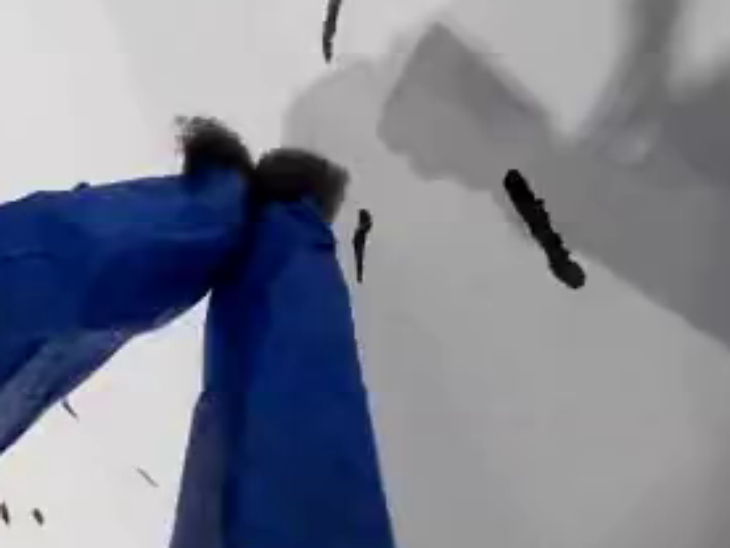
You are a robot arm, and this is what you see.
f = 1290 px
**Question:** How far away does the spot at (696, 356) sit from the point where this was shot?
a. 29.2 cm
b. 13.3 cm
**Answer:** b. 13.3 cm

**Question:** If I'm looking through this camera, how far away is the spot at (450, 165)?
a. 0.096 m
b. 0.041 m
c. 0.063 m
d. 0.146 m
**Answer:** d. 0.146 m

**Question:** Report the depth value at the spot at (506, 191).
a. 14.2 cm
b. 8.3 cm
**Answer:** a. 14.2 cm

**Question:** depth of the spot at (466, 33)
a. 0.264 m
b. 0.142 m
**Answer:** b. 0.142 m

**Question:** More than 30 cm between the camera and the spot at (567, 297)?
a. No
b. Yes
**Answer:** a. No

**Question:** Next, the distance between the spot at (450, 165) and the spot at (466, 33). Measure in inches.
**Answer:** 0.6 in

